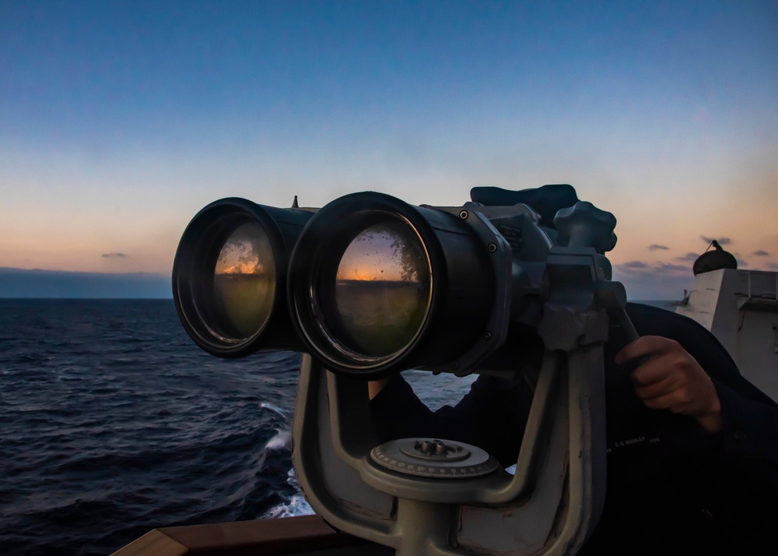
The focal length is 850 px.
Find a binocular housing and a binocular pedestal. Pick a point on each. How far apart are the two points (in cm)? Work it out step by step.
Binocular housing: pixel (375, 276), depth: about 72.5 cm
Binocular pedestal: pixel (464, 499), depth: about 85.3 cm
Offset across the image: about 24.0 cm
Depth offset = 85.3 - 72.5 = 12.8 cm
Distance = sqrt(offset across the image^2 + depth offset^2) = sqrt(24.0^2 + 12.8^2) = 27.2 cm
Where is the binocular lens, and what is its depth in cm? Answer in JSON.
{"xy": [382, 290], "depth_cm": 72.1}
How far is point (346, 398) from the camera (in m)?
0.986
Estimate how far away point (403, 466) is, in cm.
87.0
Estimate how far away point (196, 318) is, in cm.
82.8
